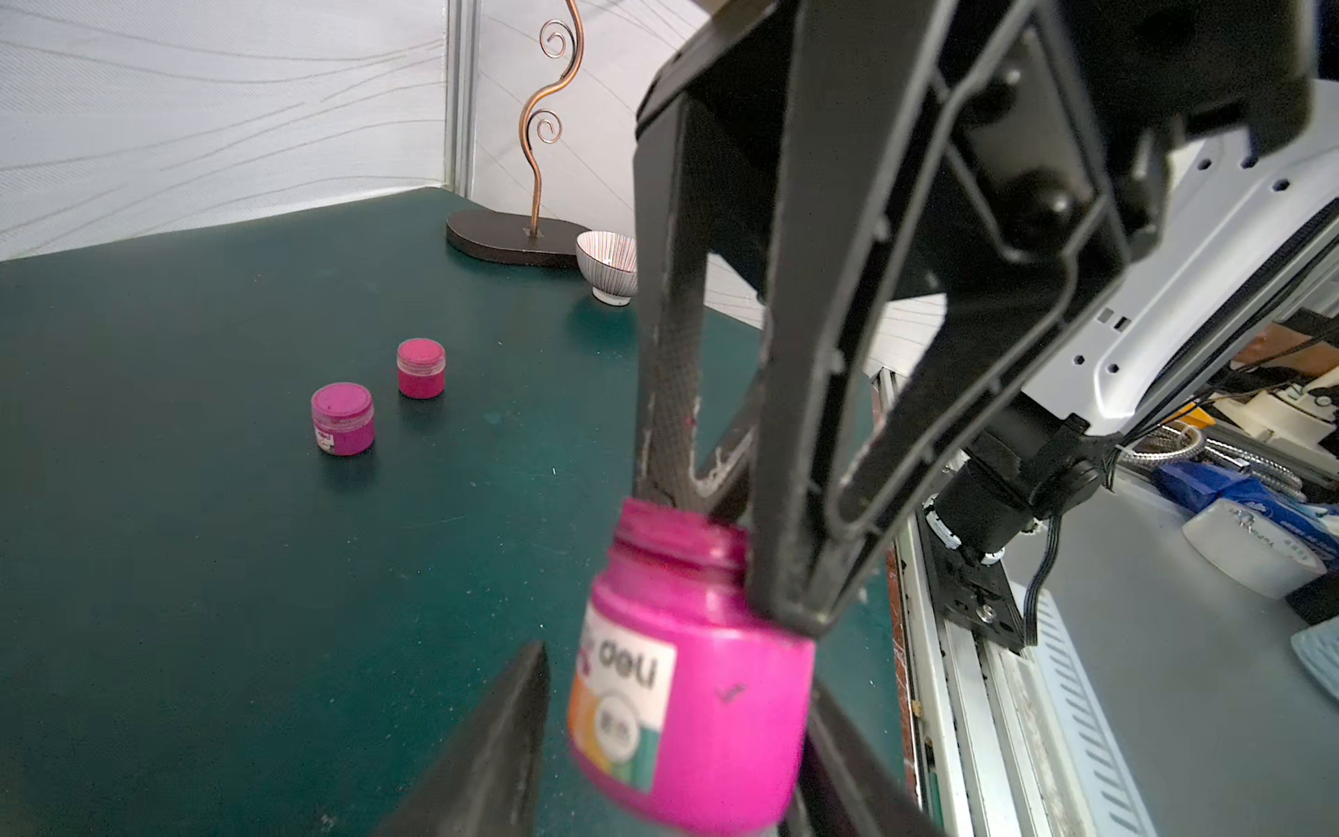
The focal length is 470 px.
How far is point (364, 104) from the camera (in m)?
0.58
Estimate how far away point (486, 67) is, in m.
0.68
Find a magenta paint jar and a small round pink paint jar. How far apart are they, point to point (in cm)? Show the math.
Magenta paint jar: at (690, 687), depth ≈ 6.1 cm
Small round pink paint jar: at (341, 402), depth ≈ 29.8 cm
Difference across the image ≈ 21.1 cm
Depth difference = 29.8 - 6.1 = 23.7 cm
Total distance = sqrt(difference across the image^2 + depth difference^2) = sqrt(21.1^2 + 23.7^2) = 31.7 cm
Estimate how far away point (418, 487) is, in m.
0.31
